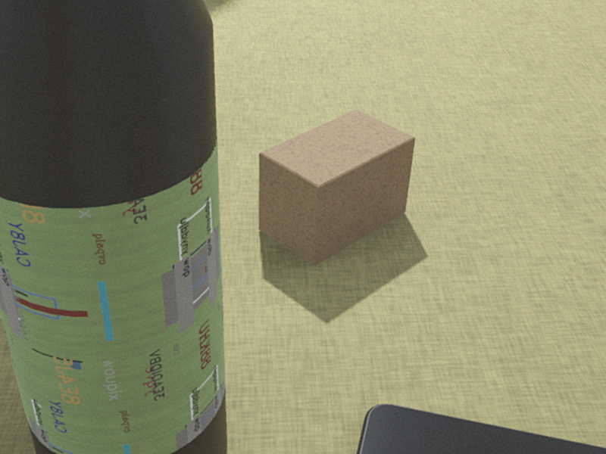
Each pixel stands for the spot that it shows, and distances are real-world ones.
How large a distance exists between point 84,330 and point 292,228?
0.208m

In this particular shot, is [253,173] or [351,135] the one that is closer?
[351,135]

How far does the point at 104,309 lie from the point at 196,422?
0.071 m

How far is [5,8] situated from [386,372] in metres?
0.246

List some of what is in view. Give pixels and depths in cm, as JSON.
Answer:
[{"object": "box", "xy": [334, 185], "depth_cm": 41.1}]

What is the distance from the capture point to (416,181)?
19.99 inches

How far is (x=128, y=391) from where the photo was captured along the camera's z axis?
0.254m

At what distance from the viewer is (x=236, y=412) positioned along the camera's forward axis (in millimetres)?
348

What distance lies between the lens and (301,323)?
15.59 inches

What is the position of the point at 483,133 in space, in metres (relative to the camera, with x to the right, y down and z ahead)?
(0.129, -0.067, 0.563)

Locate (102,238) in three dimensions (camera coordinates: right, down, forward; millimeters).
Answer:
(-56, 3, 218)

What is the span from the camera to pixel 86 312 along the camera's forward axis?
0.233 meters

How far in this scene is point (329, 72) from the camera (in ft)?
2.092

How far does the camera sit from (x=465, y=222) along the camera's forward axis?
1.552ft

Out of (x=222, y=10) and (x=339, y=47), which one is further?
(x=222, y=10)

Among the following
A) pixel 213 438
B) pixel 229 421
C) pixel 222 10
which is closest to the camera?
pixel 213 438

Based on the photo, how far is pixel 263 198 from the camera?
0.442 meters

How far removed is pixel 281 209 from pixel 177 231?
205mm
